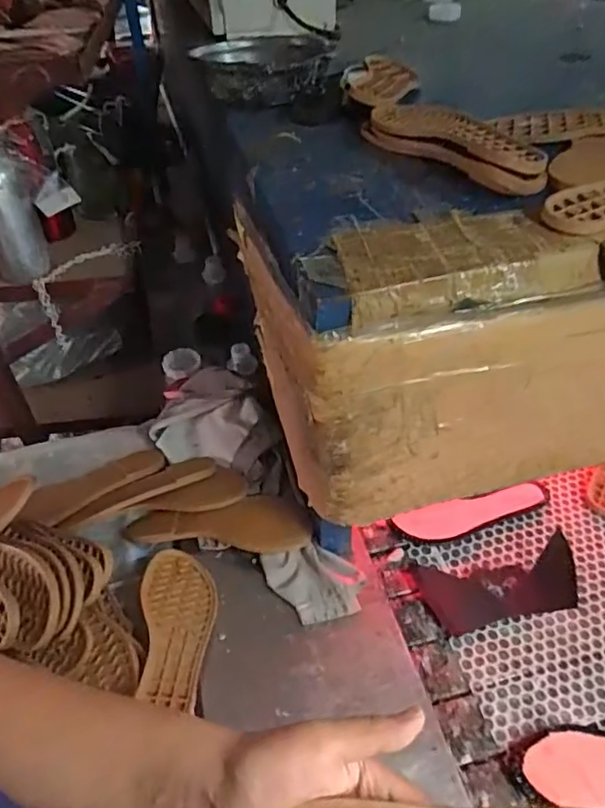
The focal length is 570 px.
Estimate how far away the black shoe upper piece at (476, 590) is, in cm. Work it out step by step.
Edges: (422, 601), (575, 563)
Physical size ≈ 20.5 cm
Size in pixels = √((575 - 422)² + (601 - 563)²) = 158 px
Depth = focal length · physical size / size in pixels = 570 · 20.5 / 158 = 74.0 cm
